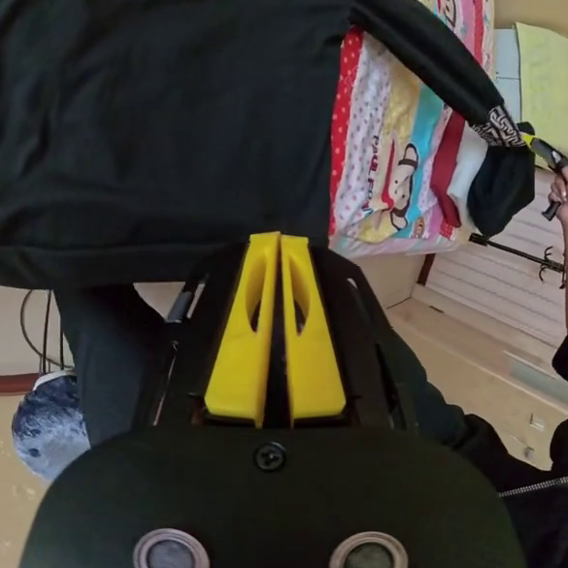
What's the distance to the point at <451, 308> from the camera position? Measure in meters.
It's about 2.114 meters away.
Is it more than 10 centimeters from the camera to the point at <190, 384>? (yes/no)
no
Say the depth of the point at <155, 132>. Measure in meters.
It's roughly 0.197 meters from the lens.
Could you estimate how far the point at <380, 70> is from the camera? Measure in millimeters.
It's 346 millimeters away.
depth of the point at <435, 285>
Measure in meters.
Roughly 2.302 meters.
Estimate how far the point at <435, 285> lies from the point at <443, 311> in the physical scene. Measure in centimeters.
Looks like 28.0 centimeters.
